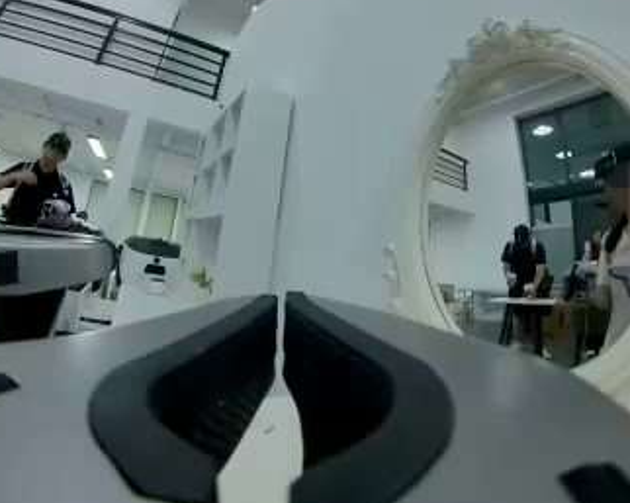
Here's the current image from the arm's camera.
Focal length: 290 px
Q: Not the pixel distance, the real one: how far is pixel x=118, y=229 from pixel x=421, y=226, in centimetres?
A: about 293.9cm
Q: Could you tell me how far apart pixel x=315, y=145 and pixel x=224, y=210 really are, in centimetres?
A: about 46.8cm
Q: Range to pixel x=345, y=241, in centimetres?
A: about 89.0cm
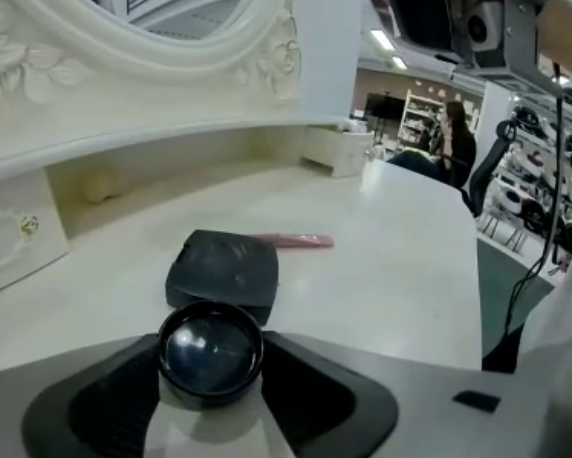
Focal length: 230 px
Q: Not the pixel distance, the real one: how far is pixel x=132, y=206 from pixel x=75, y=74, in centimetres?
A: about 16.3cm
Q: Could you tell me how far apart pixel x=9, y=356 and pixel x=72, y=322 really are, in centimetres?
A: about 4.3cm
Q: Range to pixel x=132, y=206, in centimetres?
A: about 21.4cm
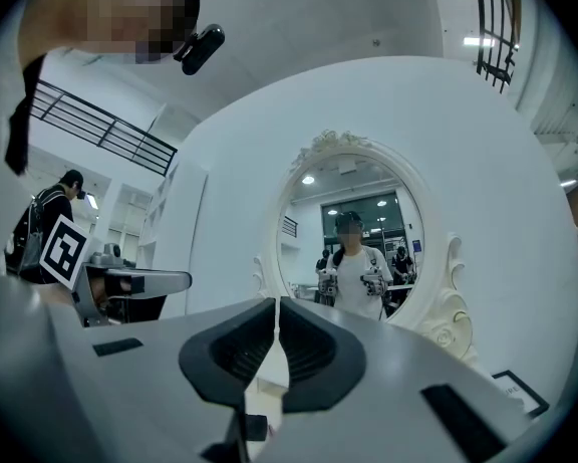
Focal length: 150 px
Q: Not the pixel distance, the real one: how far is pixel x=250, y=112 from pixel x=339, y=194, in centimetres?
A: about 108.0cm
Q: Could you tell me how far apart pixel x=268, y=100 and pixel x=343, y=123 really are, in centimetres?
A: about 77.0cm
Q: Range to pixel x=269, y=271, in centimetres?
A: about 50.5cm
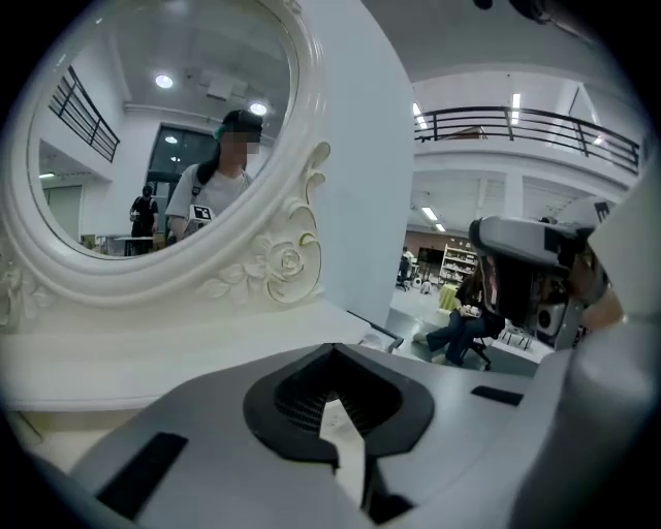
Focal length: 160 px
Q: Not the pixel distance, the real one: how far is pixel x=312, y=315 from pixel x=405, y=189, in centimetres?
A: about 68.4cm
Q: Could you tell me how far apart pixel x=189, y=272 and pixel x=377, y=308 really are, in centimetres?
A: about 66.6cm
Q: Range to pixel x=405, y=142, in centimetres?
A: about 55.7cm
